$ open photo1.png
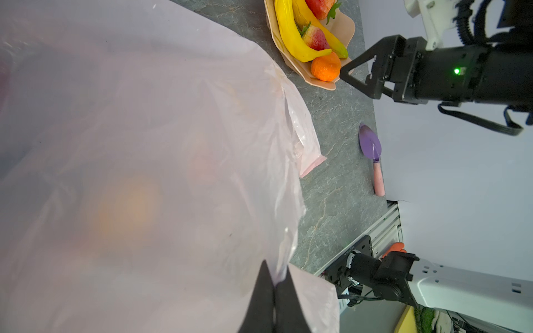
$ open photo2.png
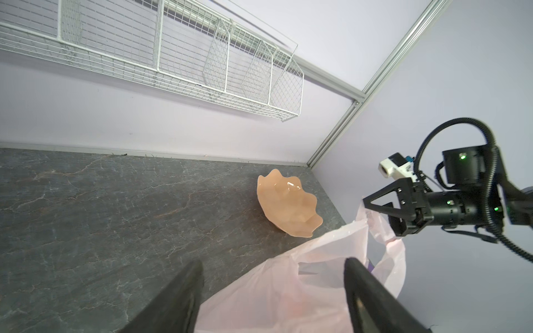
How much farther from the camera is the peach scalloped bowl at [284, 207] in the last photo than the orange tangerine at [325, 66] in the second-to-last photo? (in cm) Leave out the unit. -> 32.3
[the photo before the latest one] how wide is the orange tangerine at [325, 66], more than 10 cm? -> No
